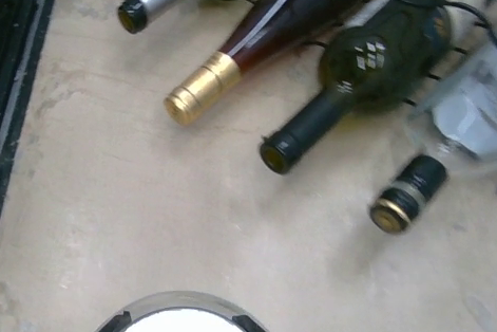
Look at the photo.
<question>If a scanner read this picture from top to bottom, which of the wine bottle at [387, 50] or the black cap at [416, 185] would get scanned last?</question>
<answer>the black cap</answer>
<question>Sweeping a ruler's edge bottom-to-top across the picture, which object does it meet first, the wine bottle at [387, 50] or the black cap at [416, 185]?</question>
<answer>the black cap</answer>
